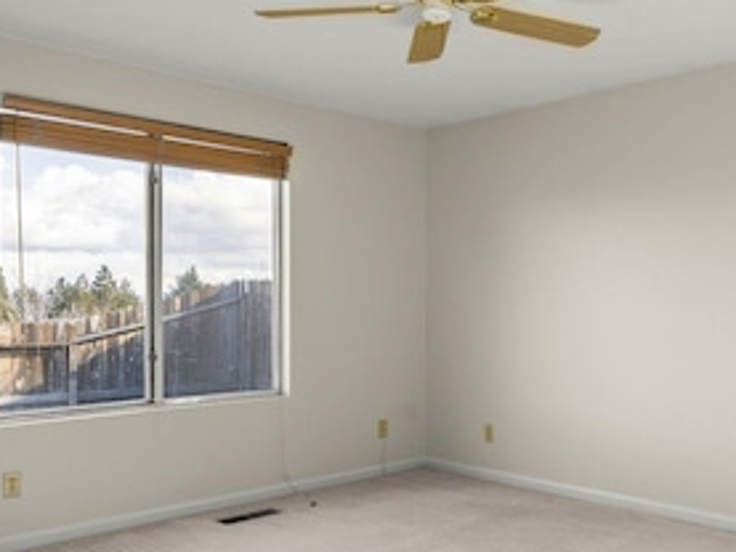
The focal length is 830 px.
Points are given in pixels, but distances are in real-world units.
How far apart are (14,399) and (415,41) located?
2647 mm

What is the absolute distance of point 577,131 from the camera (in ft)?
16.0

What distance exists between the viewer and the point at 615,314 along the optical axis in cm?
464

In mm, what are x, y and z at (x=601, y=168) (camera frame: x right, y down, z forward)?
(1389, -634, 4739)

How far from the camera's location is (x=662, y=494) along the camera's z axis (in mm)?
4338

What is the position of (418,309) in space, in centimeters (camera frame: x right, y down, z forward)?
(39, 24, 590)

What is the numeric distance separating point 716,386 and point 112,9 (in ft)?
11.1

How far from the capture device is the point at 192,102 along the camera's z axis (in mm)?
4834

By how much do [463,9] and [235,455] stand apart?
301cm

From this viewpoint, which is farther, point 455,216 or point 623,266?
point 455,216

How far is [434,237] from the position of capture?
5.87 m

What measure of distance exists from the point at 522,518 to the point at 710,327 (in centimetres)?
145

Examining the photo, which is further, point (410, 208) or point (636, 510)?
point (410, 208)

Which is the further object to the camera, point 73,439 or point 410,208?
point 410,208

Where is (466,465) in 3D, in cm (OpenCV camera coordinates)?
(69, 130, 555)

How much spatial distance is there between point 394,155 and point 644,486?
2.78 meters

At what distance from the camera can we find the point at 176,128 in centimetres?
476

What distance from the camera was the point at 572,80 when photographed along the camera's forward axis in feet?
15.0

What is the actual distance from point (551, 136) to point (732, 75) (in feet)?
4.04

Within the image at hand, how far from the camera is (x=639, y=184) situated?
4532 millimetres

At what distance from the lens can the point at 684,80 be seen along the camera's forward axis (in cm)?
432
